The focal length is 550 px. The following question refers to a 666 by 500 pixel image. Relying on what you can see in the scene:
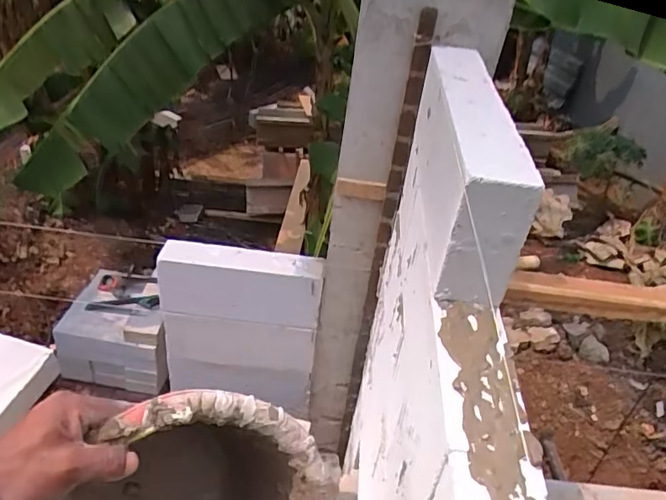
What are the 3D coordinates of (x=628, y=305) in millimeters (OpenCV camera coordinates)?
(866, 161, 1604)

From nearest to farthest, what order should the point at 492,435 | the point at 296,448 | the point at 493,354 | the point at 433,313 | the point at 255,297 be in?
1. the point at 296,448
2. the point at 492,435
3. the point at 493,354
4. the point at 433,313
5. the point at 255,297

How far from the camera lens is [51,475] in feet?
1.318

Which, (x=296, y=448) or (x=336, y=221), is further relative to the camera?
(x=336, y=221)

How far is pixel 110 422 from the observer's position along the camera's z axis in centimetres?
44.3

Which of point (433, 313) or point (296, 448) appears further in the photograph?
point (433, 313)

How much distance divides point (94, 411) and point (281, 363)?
1.506 m

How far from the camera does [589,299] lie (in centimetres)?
161.7

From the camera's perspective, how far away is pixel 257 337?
185.7 centimetres

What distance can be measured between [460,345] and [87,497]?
489 millimetres

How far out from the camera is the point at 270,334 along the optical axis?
6.057 ft

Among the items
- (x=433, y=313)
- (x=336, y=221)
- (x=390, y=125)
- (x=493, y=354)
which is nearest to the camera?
(x=493, y=354)

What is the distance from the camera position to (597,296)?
1.646 m

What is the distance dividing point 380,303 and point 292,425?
42.15 inches

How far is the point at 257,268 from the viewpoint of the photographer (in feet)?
5.535

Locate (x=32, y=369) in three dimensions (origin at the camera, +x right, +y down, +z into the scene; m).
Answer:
(-0.973, 0.385, 1.772)

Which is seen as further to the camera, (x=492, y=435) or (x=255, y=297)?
(x=255, y=297)

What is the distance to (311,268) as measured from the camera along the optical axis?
1.708 m

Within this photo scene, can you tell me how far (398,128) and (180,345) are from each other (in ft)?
3.649

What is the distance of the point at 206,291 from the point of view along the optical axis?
1.765m

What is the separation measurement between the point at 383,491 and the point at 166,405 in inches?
27.67

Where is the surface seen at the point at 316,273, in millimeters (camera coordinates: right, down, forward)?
(-51, 74, 1690)

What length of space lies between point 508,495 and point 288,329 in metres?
1.303
